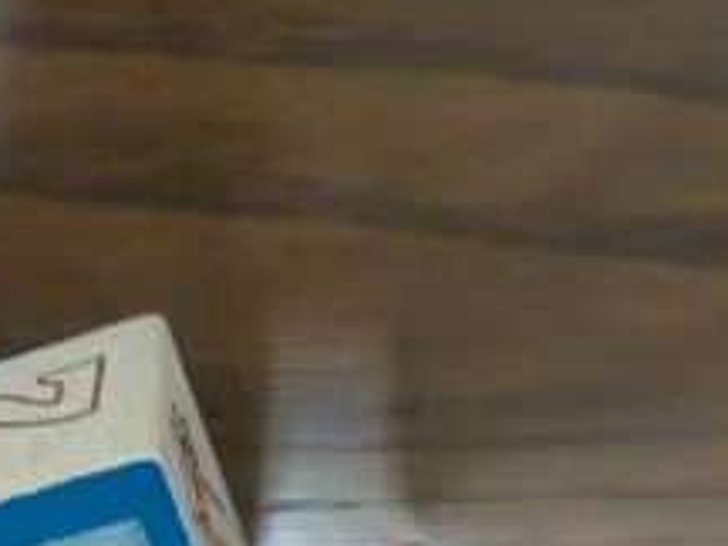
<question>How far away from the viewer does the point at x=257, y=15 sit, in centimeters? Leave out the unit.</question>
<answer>9.5</answer>
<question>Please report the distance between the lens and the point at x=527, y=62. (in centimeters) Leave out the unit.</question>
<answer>10.0</answer>
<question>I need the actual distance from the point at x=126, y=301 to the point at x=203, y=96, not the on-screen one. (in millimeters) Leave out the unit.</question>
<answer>20</answer>
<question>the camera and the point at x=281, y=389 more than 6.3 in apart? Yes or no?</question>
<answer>no</answer>
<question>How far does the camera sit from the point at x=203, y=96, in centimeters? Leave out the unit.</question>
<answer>9.6</answer>
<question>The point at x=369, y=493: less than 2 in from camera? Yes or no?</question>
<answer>no</answer>
